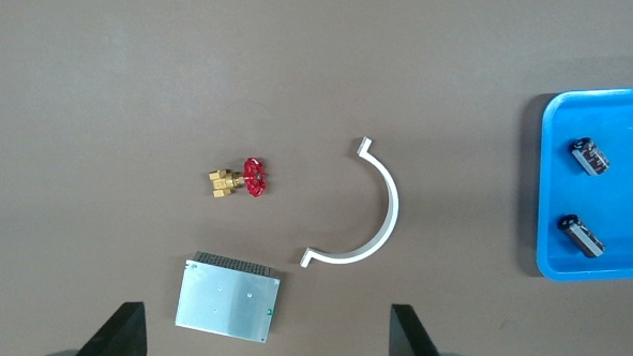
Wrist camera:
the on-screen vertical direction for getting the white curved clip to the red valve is up
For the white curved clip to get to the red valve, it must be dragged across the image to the left.
